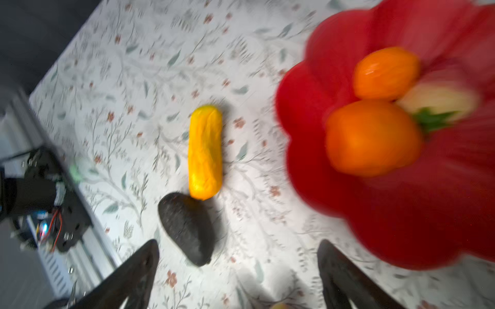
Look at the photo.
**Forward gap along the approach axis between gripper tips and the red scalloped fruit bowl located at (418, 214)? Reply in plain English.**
About 6.3 cm.

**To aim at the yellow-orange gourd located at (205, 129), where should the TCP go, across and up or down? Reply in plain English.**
It needs 4.1 cm to the left and 0.9 cm up.

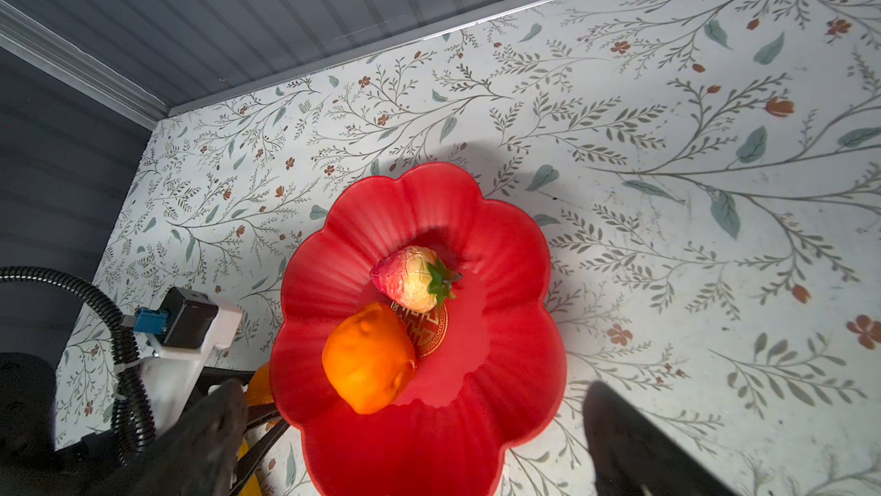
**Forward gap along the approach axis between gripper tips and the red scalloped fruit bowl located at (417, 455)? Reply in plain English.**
About 8.7 cm.

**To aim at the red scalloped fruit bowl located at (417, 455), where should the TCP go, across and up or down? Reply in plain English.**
It needs 0.4 cm to the right and 18.3 cm down.

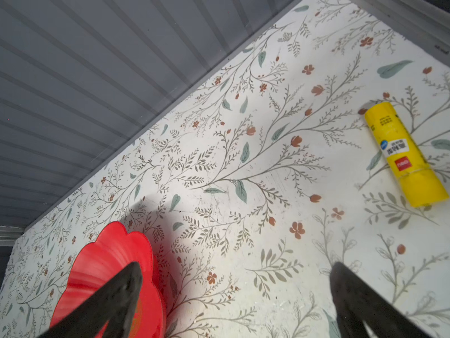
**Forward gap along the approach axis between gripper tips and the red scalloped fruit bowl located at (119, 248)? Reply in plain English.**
About 16.9 cm.

